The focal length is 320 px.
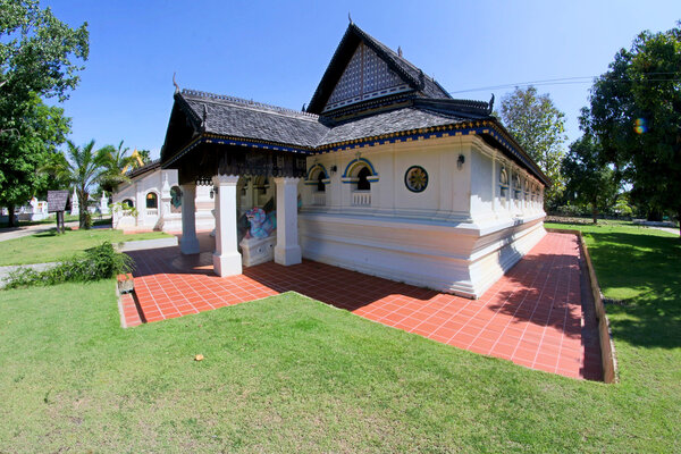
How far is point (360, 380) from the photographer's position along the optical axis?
3762 mm

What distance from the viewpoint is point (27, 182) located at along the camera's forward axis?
74.0 ft

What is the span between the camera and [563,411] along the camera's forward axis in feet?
10.5

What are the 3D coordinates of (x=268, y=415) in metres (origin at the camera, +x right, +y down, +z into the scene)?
(-0.71, 1.85, 3.17)

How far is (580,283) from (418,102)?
699 cm

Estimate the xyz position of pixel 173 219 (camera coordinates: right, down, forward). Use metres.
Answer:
(-12.03, -0.53, 23.23)

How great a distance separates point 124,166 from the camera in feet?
83.8

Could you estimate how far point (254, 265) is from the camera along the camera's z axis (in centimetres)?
1063

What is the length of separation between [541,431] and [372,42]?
11637 mm

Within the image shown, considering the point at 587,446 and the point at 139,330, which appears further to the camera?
the point at 139,330

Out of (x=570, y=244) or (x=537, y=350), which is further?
(x=570, y=244)

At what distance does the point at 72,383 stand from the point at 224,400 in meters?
1.87

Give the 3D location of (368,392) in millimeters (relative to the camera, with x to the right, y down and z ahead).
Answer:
(306, 1816, 3555)

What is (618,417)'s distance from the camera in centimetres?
306

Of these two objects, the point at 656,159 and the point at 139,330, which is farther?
the point at 656,159

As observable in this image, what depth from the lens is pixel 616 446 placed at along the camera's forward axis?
2699 mm

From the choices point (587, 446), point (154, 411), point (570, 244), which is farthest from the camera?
point (570, 244)

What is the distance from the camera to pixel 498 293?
8.02 m

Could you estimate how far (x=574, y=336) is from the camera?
5641 millimetres

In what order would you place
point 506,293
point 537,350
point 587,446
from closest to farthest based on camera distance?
point 587,446
point 537,350
point 506,293

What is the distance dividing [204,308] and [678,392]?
7247 millimetres

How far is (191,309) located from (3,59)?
21.7 m

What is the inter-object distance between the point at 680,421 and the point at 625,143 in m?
12.0
